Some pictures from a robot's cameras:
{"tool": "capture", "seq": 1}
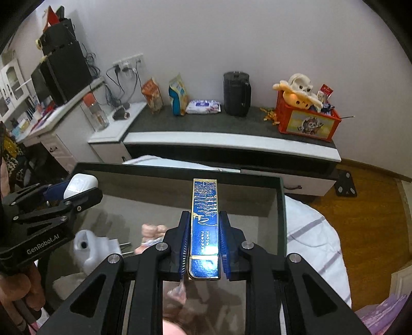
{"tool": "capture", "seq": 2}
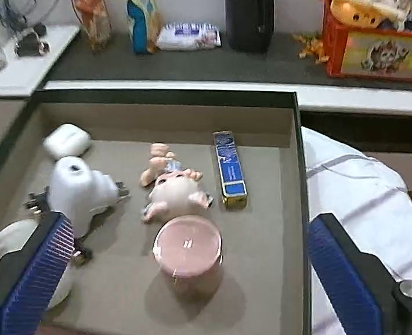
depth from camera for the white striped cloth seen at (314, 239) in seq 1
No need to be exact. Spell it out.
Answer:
One hundred forty-four millimetres.
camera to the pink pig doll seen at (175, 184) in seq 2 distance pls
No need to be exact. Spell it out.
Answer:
Two hundred seventy millimetres.
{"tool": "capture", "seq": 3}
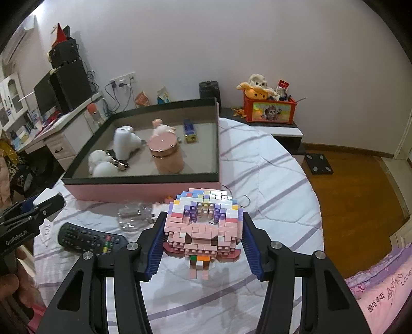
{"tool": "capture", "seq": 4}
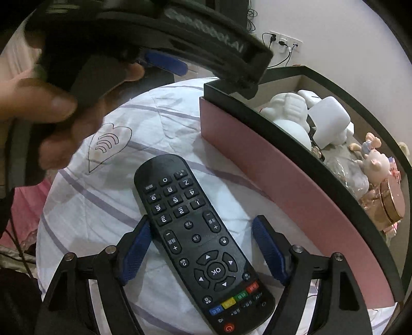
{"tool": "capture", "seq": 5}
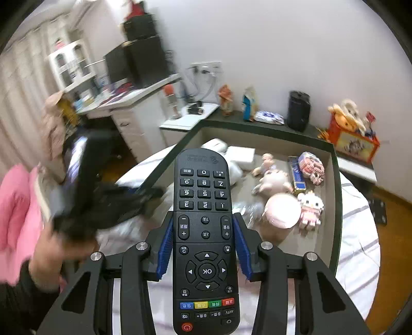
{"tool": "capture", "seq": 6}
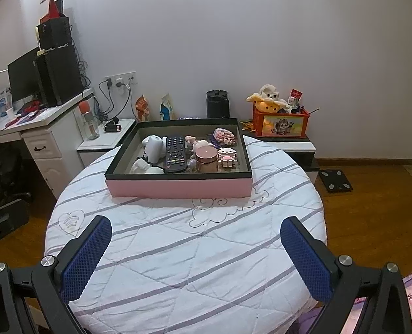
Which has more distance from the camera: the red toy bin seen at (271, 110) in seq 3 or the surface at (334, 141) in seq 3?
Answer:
The surface at (334, 141) in seq 3.
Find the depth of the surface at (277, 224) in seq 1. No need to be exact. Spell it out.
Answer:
One hundred thirty-one millimetres.
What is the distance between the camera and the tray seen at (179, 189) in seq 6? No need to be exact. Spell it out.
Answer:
Three hundred sixty-six millimetres.
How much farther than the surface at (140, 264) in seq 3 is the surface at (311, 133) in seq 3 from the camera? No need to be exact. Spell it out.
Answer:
One thousand ninety-eight millimetres.
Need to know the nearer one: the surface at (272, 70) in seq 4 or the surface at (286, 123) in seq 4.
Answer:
The surface at (286, 123) in seq 4.
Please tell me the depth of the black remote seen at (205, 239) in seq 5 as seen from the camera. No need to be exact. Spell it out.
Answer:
Ninety-eight millimetres.
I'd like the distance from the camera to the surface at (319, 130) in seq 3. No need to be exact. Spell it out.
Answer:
One thousand one hundred eighteen millimetres.
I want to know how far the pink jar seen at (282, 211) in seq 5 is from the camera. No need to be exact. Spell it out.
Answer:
One hundred fifty-eight millimetres.
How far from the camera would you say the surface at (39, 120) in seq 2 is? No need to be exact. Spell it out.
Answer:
Three hundred sixty-five millimetres.
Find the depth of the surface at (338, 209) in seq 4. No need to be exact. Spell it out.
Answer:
Sixty-six millimetres.
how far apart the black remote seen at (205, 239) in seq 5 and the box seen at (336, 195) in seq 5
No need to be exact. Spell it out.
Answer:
One hundred ninety-eight millimetres.
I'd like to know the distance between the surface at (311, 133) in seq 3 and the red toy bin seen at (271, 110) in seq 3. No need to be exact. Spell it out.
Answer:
Six hundred forty-nine millimetres.
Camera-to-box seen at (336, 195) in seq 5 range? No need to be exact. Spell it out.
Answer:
One hundred sixty-four millimetres.
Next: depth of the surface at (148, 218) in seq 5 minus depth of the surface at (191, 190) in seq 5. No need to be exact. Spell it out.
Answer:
One hundred thirty-three millimetres.
